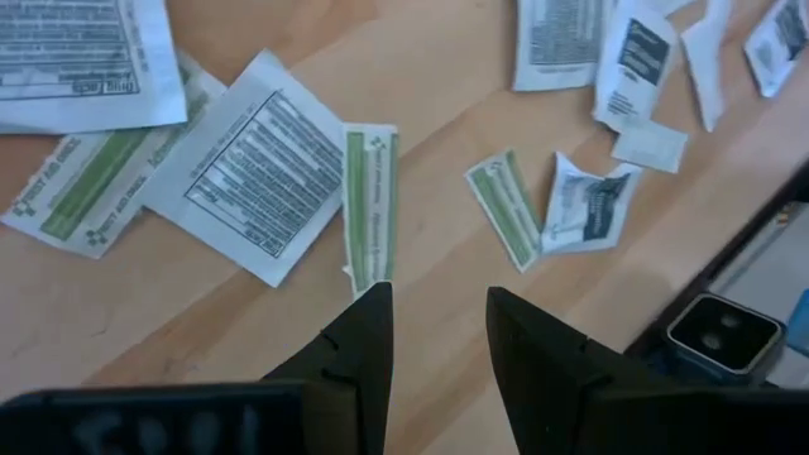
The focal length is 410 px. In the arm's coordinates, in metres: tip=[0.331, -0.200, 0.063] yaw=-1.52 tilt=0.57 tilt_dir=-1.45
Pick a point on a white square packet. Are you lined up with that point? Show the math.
White square packet: at (259, 164)
Going straight down, the gripper lands at: (362, 248)
Error right in the image: about -0.032 m
Error up in the image: about 0.033 m
Image right, in the arm's axes = (cos(yaw), sin(yaw)) = (cos(-1.52), sin(-1.52)) = (0.051, -0.999)
Image up, in the arm's axes = (-sin(yaw), cos(yaw)) = (0.999, 0.051)
Move = error right * image right + error up * image up = -0.032 * (0.051, -0.999) + 0.033 * (0.999, 0.051) = (0.031, 0.034) m
New position = tip + move = (0.331, -0.200) + (0.031, 0.034) = (0.362, -0.166) m
Distance to move = sqrt(0.031^2 + 0.034^2) = 0.046 m
Lined up (within 0.02 m)? 0.046 >= 0.02, so no
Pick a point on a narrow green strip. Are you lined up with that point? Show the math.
Narrow green strip: at (371, 207)
Going straight down, the gripper lands at: (362, 248)
Error right in the image: about 0.004 m
Error up in the image: about 0.015 m
Image right, in the arm's axes = (cos(yaw), sin(yaw)) = (cos(-1.52), sin(-1.52)) = (0.051, -0.999)
Image up, in the arm's axes = (-sin(yaw), cos(yaw)) = (0.999, 0.051)
Move = error right * image right + error up * image up = 0.004 * (0.051, -0.999) + 0.015 * (0.999, 0.051) = (0.015, -0.003) m
New position = tip + move = (0.331, -0.200) + (0.015, -0.003) = (0.346, -0.203) m
Distance to move = sqrt(0.015^2 + (-0.003)^2) = 0.015 m
Lined up (within 0.02 m)? 0.015 < 0.02, so yes
